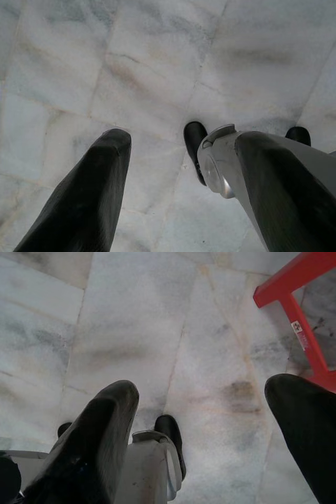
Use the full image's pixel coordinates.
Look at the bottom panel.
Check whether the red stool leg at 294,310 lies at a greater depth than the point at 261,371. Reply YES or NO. NO
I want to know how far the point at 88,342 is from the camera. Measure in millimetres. 648 mm
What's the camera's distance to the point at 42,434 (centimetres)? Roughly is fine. 66 cm
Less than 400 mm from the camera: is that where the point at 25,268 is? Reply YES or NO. NO
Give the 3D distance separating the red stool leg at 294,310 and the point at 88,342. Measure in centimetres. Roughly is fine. 56 cm
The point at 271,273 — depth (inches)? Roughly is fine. 24 in
